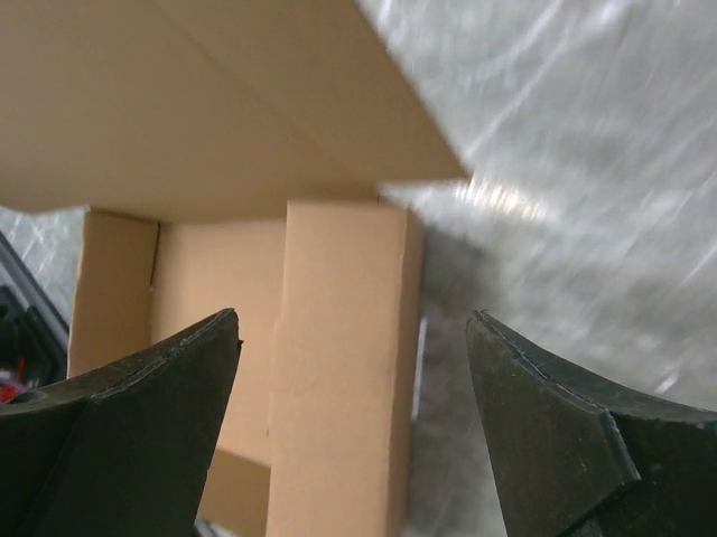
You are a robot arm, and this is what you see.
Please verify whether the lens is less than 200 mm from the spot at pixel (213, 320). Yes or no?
yes
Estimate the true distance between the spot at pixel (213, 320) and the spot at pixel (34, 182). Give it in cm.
24.0
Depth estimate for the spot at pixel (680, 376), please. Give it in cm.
19.5
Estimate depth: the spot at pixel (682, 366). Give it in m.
0.195
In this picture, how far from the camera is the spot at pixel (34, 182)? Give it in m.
0.282
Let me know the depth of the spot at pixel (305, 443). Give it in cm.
21.3
